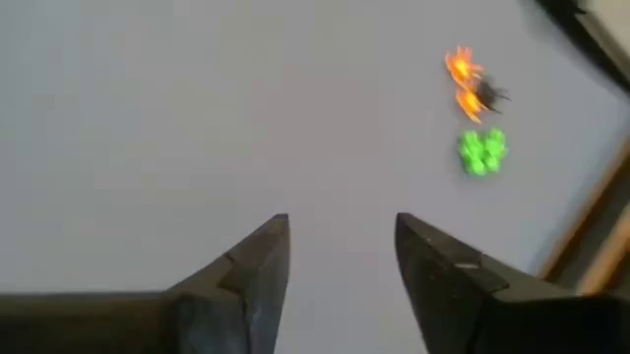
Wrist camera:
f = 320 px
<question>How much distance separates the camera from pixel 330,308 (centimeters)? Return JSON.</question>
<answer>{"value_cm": 23.5}</answer>
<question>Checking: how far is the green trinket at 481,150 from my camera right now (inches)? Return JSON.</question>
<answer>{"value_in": 10.6}</answer>
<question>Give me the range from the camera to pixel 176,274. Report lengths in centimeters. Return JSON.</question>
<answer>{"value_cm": 21.3}</answer>
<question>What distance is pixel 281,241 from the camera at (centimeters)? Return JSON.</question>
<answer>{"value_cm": 8.4}</answer>
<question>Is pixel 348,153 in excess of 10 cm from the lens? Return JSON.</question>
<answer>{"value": true}</answer>
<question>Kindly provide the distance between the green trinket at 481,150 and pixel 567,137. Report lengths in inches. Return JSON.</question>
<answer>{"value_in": 4.0}</answer>
